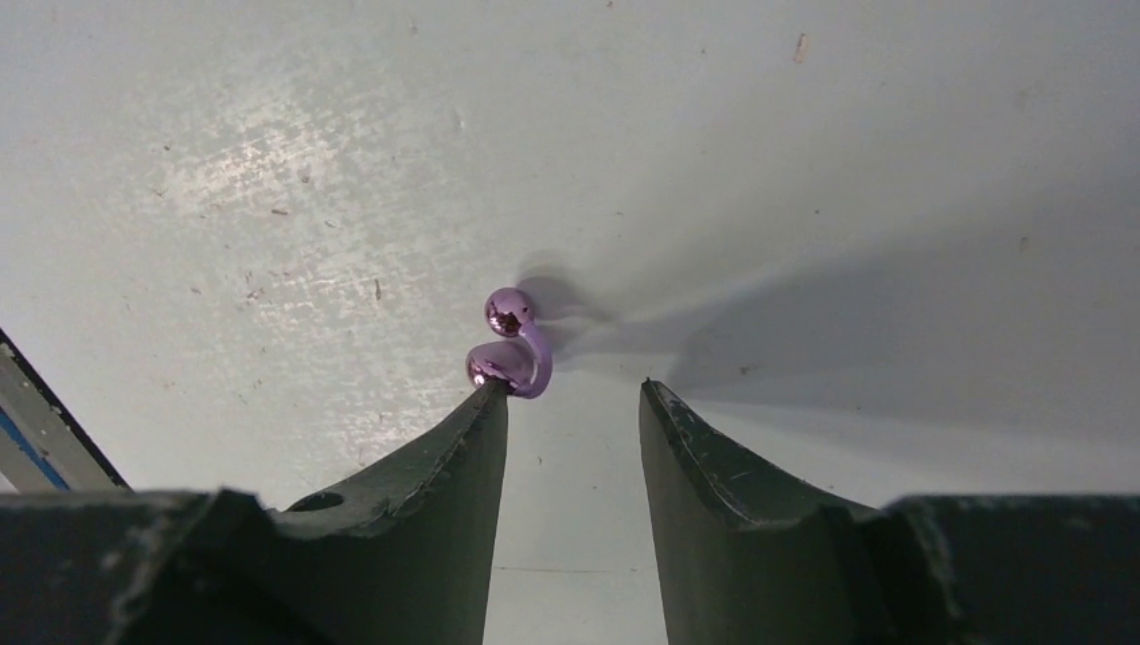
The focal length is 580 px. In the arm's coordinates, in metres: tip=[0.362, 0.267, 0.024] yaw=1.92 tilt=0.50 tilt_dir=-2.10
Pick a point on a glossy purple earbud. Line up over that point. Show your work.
Glossy purple earbud: at (500, 359)
Going straight down, the gripper lands at: (586, 367)
Error right in the image: about -0.022 m
Error up in the image: about 0.003 m
Image right, in the arm's axes = (cos(yaw), sin(yaw)) = (cos(1.92), sin(1.92)) = (-0.342, 0.940)
Image up, in the arm's axes = (-sin(yaw), cos(yaw)) = (-0.940, -0.342)
Move = error right * image right + error up * image up = -0.022 * (-0.342, 0.940) + 0.003 * (-0.940, -0.342) = (0.005, -0.022) m
Goal = tip + move = (0.362, 0.267) + (0.005, -0.022) = (0.367, 0.245) m
Length of the move = sqrt(0.005^2 + (-0.022)^2) = 0.023 m
Lined up before moving (within 0.02 m)? 0.023 >= 0.02, so no
